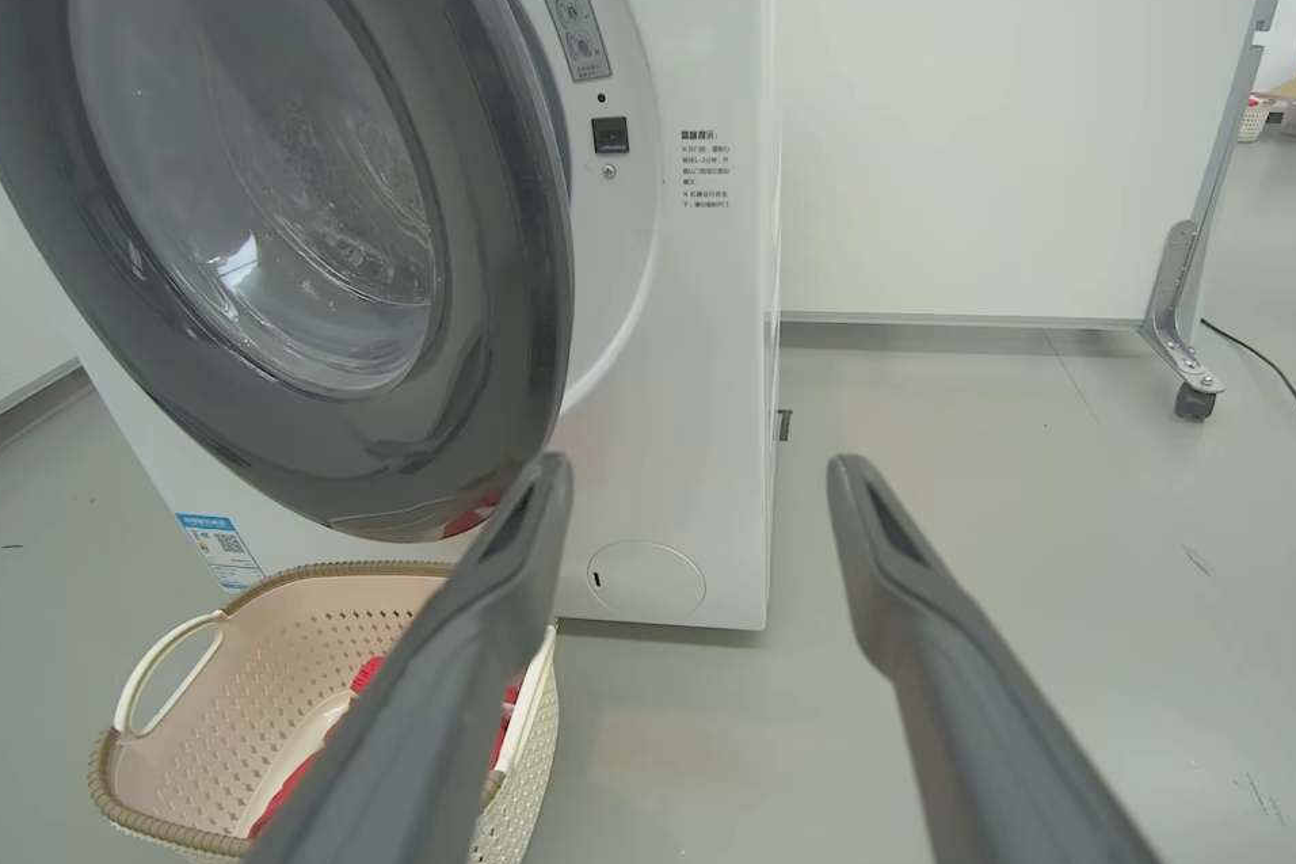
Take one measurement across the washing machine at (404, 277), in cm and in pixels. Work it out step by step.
Actual span ≈ 47.8 cm
Edge pixels: (57, 277), (776, 277)
Span in pixels = 776 - 57 = 719 px
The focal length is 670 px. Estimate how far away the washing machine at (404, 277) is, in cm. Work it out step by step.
Depth = focal length · actual span / span in pixels = 670 · 47.8 / 719 = 44.5 cm
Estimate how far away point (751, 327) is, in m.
0.422
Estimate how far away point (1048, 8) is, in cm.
75.5
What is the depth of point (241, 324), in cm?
48.3
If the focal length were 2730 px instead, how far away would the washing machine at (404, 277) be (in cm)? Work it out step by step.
Depth = focal length · actual span / span in pixels = 2730 · 47.8 / 719 = 181.5 cm
